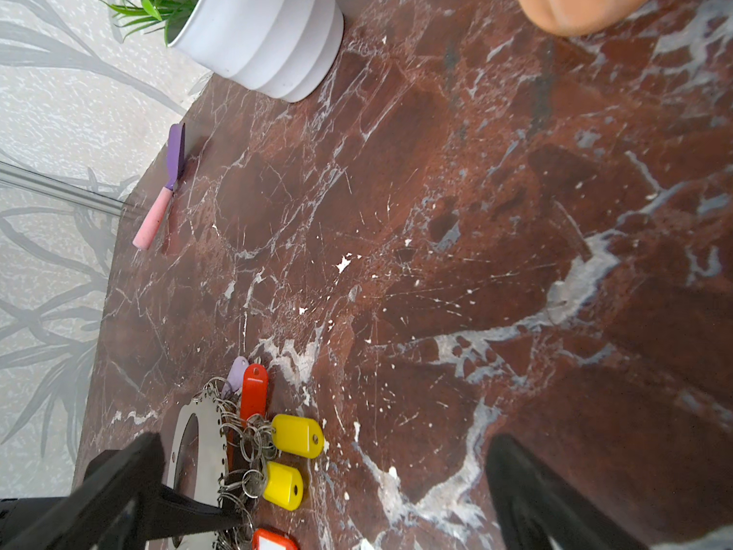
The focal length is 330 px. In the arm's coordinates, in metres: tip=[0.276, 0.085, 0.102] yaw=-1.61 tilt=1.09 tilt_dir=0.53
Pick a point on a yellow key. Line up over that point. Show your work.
Yellow key: at (298, 437)
Spot straight below the gripper: (460, 427)
Error right in the picture ≈ -0.109 m
Error up in the picture ≈ -0.009 m
Picture right, in the arm's axes = (cos(yaw), sin(yaw)) = (cos(-1.61), sin(-1.61)) = (-0.039, -0.999)
Picture up, in the arm's axes = (-sin(yaw), cos(yaw)) = (0.999, -0.039)
Move = error right · picture right + error up · picture up = -0.109 · (-0.039, -0.999) + (-0.009) · (0.999, -0.039) = (-0.005, 0.109) m
New position = tip + move = (0.276, 0.085) + (-0.005, 0.109) = (0.271, 0.194) m
Distance to move = √((-0.005)² + 0.109²) = 0.109 m
Lined up before moving (within 0.02 m)? 0.109 ≥ 0.02, so no
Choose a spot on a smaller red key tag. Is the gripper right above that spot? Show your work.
Smaller red key tag: at (252, 405)
Spot straight below the gripper: (460, 427)
Error right in the picture ≈ -0.161 m
Error up in the picture ≈ 0.009 m
Picture right, in the arm's axes = (cos(yaw), sin(yaw)) = (cos(-1.61), sin(-1.61)) = (-0.039, -0.999)
Picture up, in the arm's axes = (-sin(yaw), cos(yaw)) = (0.999, -0.039)
Move = error right · picture right + error up · picture up = -0.161 · (-0.039, -0.999) + 0.009 · (0.999, -0.039) = (0.015, 0.160) m
New position = tip + move = (0.276, 0.085) + (0.015, 0.160) = (0.291, 0.245) m
Distance to move = √(0.015² + 0.160²) = 0.161 m
Lined up (within 0.02 m)? 0.161 ≥ 0.02, so no
